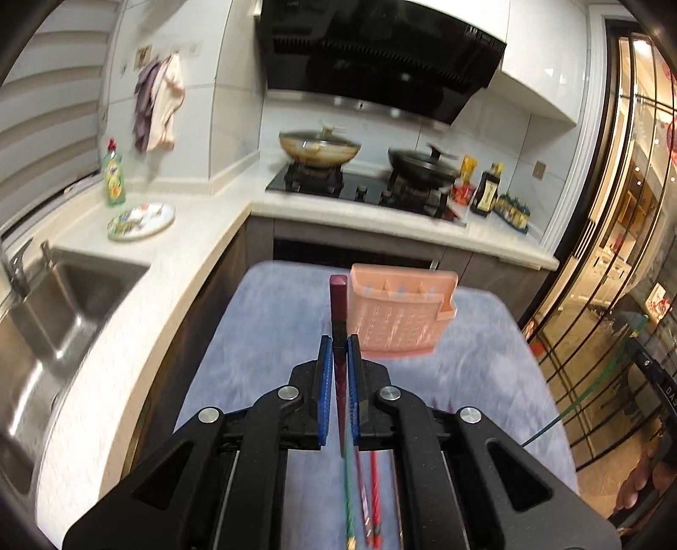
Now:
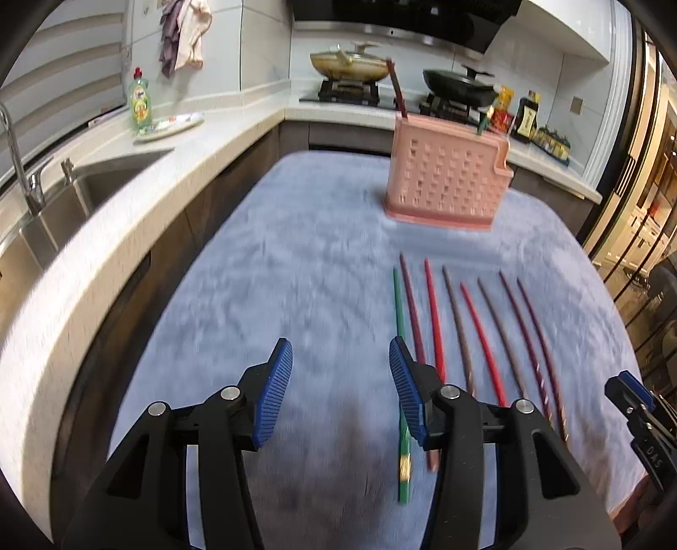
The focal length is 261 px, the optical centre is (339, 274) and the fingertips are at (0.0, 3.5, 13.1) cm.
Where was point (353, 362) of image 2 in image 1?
[312, 486]
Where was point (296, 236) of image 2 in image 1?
[266, 379]
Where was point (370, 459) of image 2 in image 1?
[328, 541]
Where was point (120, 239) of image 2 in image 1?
[127, 394]
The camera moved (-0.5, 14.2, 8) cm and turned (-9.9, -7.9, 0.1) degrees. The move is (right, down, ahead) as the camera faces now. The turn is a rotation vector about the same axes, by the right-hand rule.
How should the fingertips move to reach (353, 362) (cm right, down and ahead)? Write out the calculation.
Same point in image 1: (312, 486)
Lens distortion: too large to triangulate
Depth ≈ 21.2 cm
Right of the camera ≈ 1.2 cm
Down from the camera ≈ 7.5 cm
From the fingertips = (right, down, depth) - fingertips = (1.2, 7.5, 21.2) - (0.0, 3.5, 13.1) = (1.2, 4.0, 8.1) cm
Would closing now pinch that exact spot? no
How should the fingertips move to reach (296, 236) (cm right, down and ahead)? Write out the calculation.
Same point in image 1: (266, 379)
Lens distortion: too large to triangulate
Depth ≈ 32.4 cm
Right of the camera ≈ -5.4 cm
Down from the camera ≈ -4.9 cm
From the fingertips = (right, down, depth) - fingertips = (-5.4, -4.9, 32.4) - (0.0, 3.5, 13.1) = (-5.4, -8.4, 19.3) cm
Would closing now pinch that exact spot? no
